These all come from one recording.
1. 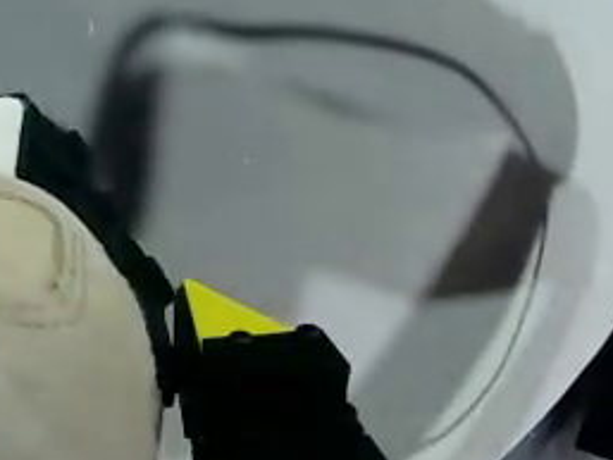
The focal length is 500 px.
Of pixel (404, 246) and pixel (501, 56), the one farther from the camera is pixel (501, 56).
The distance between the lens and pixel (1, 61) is 6.2 inches.
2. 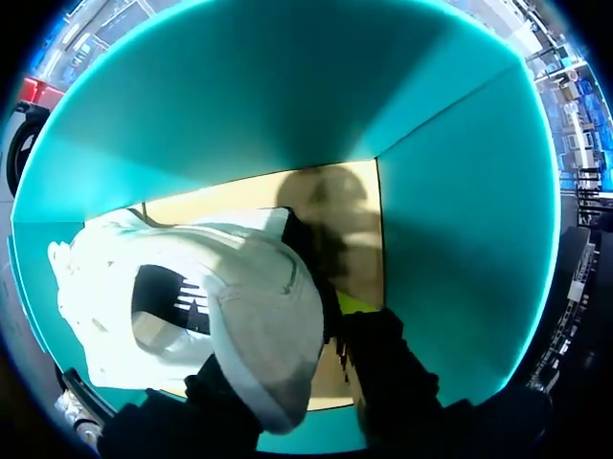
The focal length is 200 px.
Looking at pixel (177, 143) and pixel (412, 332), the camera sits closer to pixel (177, 143).
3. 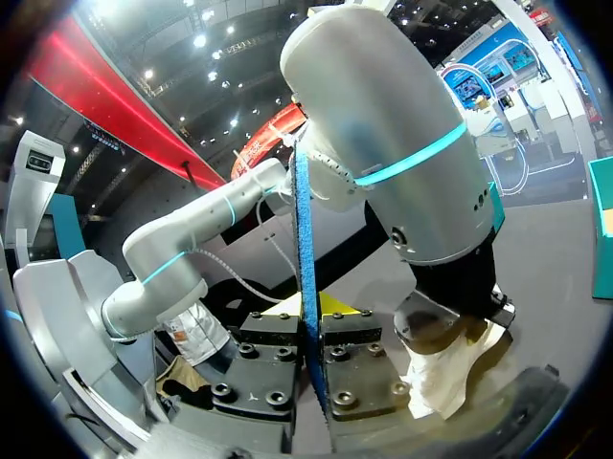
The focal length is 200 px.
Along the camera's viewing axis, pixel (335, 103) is 4.0 inches out.
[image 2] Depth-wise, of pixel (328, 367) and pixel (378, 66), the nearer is pixel (378, 66).
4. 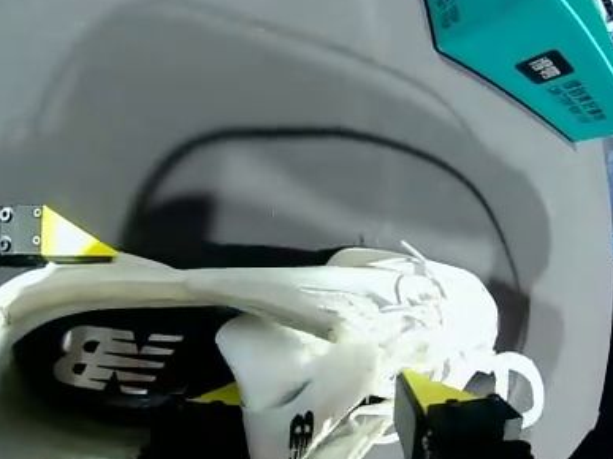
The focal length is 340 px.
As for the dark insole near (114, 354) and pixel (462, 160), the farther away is pixel (462, 160).
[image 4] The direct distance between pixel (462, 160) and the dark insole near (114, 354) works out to 11.7 inches.
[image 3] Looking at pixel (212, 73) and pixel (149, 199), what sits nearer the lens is pixel (212, 73).
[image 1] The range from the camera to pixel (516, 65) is 13.9 inches.
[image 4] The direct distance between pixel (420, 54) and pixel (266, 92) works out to 6.5 inches.
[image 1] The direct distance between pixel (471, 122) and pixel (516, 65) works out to 3.1 inches.
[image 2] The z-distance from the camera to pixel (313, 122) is 2.9 inches.
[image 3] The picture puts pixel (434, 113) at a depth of 3.2 inches.
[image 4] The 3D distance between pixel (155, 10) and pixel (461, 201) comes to 11.2 inches.
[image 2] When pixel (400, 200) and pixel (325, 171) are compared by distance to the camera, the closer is pixel (400, 200).
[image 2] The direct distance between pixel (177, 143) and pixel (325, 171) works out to 4.3 inches.
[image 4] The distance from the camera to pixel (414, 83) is 10.3 inches.
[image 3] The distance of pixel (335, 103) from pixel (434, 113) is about 2.2 inches.
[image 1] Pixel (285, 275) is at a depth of 9.8 inches.
